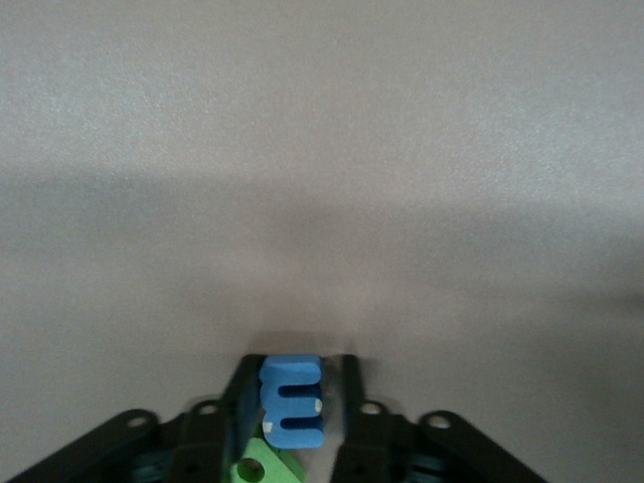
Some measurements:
the depth at the blue foam letter seen at x=293, y=401?
A: 7.9 centimeters
B: 14.6 centimeters
C: 49.9 centimeters
D: 27.0 centimeters
Answer:
B
Check which of the surface at x=622, y=194 and the surface at x=457, y=426 is farther from the camera.
A: the surface at x=457, y=426
B: the surface at x=622, y=194
Answer:
B
At what distance from the camera does the surface at x=293, y=110 appear?
A: 5.5 centimeters
B: 8.7 centimeters
C: 13.8 centimeters
D: 3.5 centimeters
Answer:
C
What's the distance to the surface at x=378, y=291 from the camera position?
A: 56.5 centimeters
B: 110.3 centimeters
C: 28.9 centimeters
D: 14.8 centimeters
Answer:
D
Find the depth of the surface at x=206, y=230.
A: 28.8 centimeters
B: 57.5 centimeters
C: 14.5 centimeters
Answer:
C
In this picture, how far from the camera is the surface at x=102, y=54?
A: 4.9 centimeters
B: 8.1 centimeters
C: 13.5 centimeters
Answer:
C
What's the range from the camera to the surface at x=580, y=333?
A: 88.1 centimeters
B: 27.2 centimeters
C: 48.9 centimeters
D: 15.1 centimeters
Answer:
D
what is distance between the blue foam letter seen at x=293, y=401 and the surface at x=622, y=194
A: 8.6 centimeters
B: 24.0 centimeters
C: 14.4 centimeters
D: 40.0 centimeters
Answer:
C
